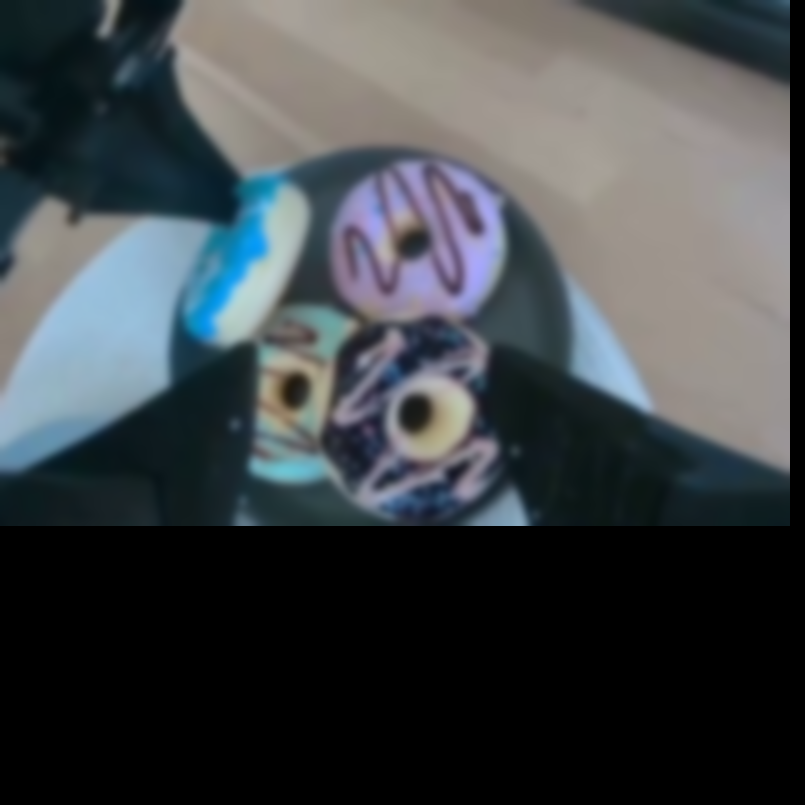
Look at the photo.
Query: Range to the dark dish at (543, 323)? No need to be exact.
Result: The depth is 233 mm.
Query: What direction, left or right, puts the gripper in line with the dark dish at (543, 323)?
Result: Looks like right.
